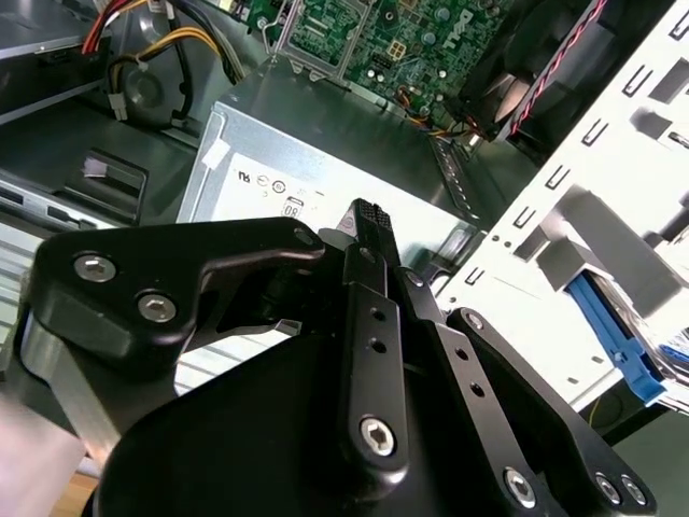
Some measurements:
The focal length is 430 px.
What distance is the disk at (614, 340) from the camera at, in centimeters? 31.0 cm
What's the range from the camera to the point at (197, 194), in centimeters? 21.1 cm
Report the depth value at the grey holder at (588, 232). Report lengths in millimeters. 346 mm
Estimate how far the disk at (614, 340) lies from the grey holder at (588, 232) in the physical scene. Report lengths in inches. 3.5 in
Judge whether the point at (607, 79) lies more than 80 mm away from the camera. Yes
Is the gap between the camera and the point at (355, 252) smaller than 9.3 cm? No
